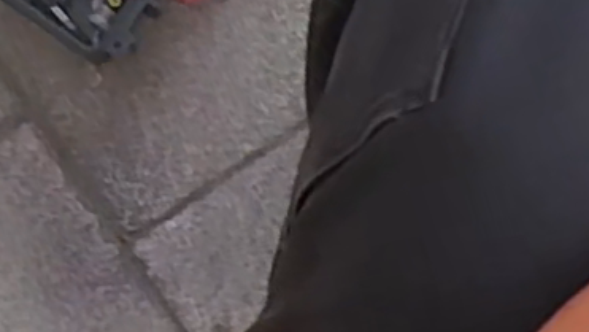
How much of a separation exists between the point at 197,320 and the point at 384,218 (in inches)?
18.85

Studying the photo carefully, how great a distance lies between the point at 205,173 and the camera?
75.2 cm

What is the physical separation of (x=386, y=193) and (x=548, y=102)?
52 mm

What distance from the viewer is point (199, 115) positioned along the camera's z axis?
75.2 centimetres

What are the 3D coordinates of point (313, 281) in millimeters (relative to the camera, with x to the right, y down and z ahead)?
(6, 38, 308)

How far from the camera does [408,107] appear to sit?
0.900ft

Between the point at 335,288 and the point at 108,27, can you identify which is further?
the point at 108,27

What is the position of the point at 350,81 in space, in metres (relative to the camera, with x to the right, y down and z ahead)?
(0.018, -0.027, 0.312)

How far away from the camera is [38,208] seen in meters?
0.722

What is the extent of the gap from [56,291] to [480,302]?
0.517m

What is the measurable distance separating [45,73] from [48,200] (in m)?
0.098

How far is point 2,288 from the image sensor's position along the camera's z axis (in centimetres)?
71.9

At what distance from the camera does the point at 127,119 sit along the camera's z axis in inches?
29.37

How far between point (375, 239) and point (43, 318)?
0.498m

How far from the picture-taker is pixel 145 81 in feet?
2.449

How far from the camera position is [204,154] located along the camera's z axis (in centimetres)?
75.2

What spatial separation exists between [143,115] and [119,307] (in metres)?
0.151

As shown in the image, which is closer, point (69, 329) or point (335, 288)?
point (335, 288)

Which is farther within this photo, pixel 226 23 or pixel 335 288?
pixel 226 23

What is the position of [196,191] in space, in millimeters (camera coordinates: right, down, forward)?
(-78, 20, 750)

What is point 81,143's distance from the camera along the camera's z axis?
73.8 centimetres
